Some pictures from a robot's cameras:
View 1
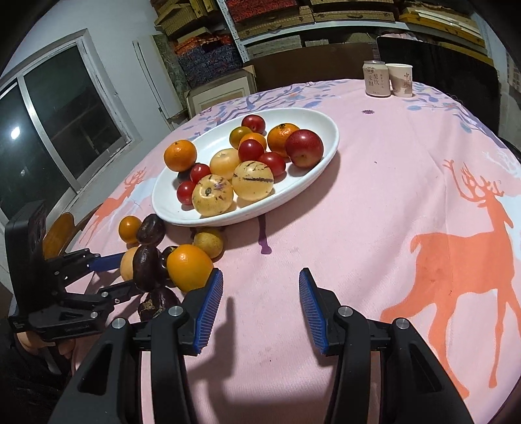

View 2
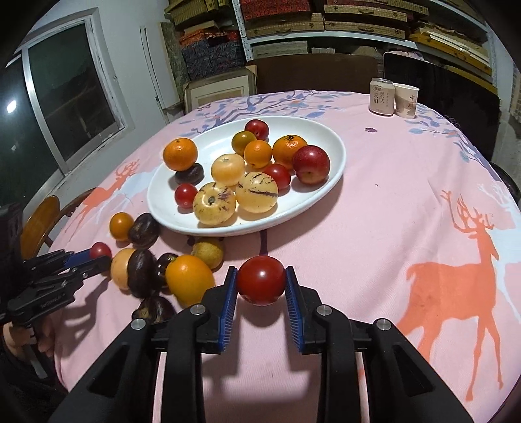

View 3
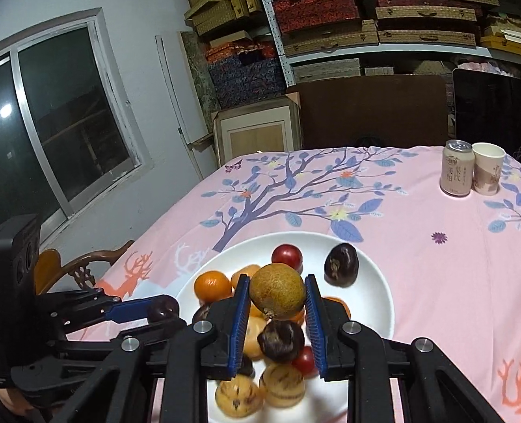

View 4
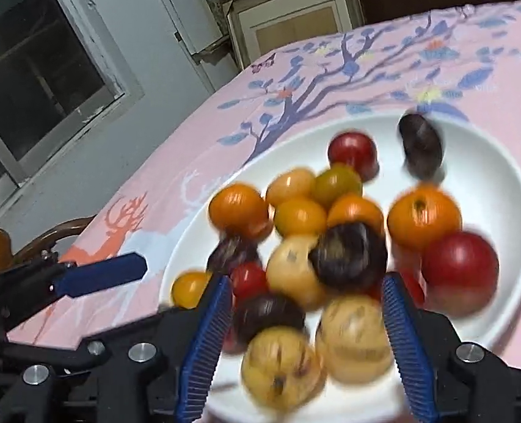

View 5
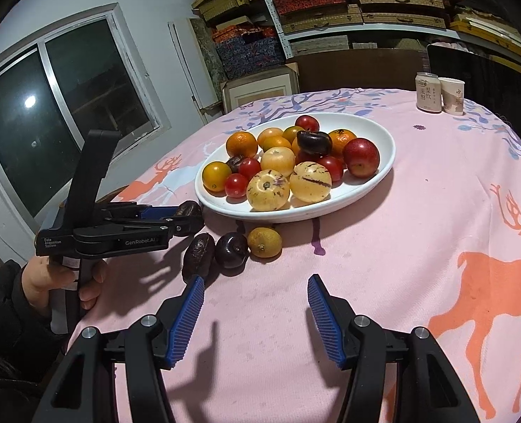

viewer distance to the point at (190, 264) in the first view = 0.137 m
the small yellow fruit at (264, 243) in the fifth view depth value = 0.173 m
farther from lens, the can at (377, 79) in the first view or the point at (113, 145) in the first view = the point at (113, 145) in the first view
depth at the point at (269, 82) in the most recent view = 1.329 m
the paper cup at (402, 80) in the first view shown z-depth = 0.292 m
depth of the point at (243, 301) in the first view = 0.140 m
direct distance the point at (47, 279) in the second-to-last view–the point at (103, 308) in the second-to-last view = 0.160 m
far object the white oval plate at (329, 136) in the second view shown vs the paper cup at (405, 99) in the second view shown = the paper cup
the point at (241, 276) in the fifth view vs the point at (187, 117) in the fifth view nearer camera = the point at (241, 276) in the fifth view
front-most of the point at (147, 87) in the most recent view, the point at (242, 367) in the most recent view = the point at (242, 367) in the most recent view
